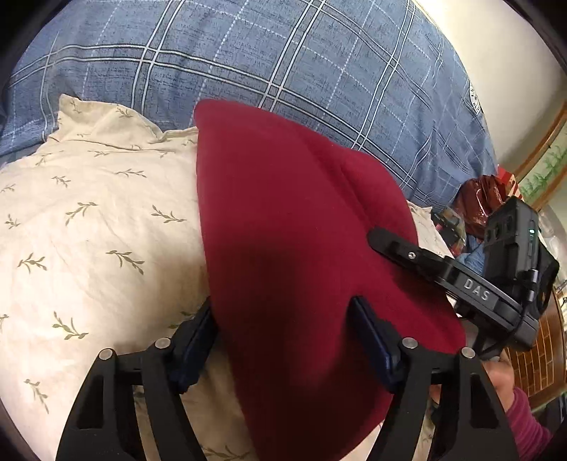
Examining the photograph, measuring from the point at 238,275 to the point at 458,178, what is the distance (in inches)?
27.77

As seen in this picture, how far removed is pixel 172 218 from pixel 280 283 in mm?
92

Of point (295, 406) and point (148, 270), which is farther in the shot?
point (148, 270)

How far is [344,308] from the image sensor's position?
10.8cm

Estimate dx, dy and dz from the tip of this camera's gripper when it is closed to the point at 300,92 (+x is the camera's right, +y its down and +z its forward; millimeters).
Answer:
(20, -229, 107)

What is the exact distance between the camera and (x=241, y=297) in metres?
0.103

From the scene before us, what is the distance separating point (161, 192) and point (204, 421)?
0.507 ft

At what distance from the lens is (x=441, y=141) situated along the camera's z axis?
379 mm

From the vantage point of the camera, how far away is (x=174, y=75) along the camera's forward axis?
0.166m

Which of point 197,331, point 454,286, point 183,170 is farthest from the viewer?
point 183,170

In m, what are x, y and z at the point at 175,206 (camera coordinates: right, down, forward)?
(-0.080, -0.026, 0.145)

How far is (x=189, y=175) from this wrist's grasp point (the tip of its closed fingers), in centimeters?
13.5

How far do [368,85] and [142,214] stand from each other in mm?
345

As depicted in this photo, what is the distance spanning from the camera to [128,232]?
0.383ft

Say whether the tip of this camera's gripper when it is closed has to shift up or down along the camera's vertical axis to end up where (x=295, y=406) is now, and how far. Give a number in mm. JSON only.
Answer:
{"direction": "down", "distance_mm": 43}

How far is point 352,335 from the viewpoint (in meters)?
0.103

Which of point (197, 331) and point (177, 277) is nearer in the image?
point (197, 331)

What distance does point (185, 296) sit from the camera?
116 mm

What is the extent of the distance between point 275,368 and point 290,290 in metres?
0.039

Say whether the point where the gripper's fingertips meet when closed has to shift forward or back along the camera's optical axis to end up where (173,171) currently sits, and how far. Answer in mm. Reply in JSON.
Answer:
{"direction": "forward", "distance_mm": 37}

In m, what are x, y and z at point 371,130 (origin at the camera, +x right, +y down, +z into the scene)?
(0.142, -0.185, 0.309)

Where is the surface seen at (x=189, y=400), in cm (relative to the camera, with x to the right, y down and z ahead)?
(-4.9, 8.0, 8.3)

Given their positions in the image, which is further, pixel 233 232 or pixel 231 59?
pixel 231 59

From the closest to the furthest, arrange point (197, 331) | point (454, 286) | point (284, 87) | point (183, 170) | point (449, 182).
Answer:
1. point (197, 331)
2. point (454, 286)
3. point (183, 170)
4. point (284, 87)
5. point (449, 182)

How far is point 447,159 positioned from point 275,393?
0.612m

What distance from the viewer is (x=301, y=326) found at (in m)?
0.099

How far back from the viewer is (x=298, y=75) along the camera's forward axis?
221 millimetres
